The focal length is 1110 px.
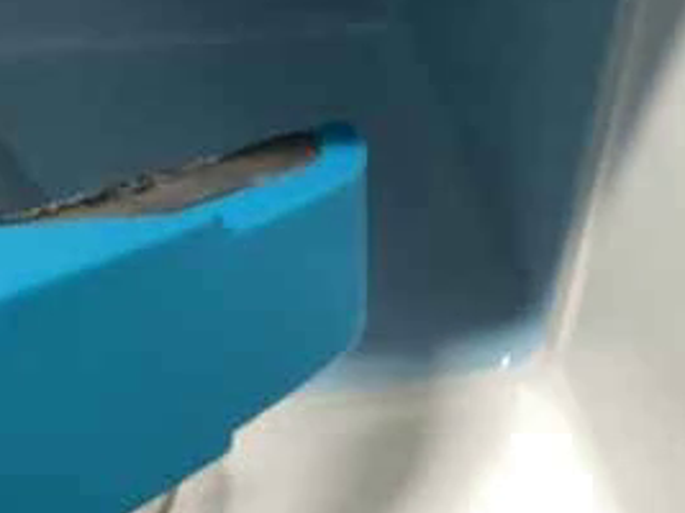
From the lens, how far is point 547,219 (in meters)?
0.222

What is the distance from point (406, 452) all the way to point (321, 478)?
0.017 m

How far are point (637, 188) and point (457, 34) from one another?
9.9 cm

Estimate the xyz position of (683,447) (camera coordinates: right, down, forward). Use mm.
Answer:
(55, 31, 175)

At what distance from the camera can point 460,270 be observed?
25.1 centimetres

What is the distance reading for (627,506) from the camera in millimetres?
198

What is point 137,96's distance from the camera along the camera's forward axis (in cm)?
29.6

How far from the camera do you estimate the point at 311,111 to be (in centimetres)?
29.2

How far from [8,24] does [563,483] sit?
0.186 m

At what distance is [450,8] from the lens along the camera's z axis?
27.3 cm

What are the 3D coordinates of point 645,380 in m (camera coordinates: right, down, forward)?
(0.052, 0.021, 0.188)

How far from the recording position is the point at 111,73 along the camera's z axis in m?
0.303

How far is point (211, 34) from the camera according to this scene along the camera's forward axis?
12.30 inches

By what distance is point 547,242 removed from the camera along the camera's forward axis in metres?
0.223

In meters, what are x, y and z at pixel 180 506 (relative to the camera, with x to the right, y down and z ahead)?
(-0.030, 0.046, 0.208)
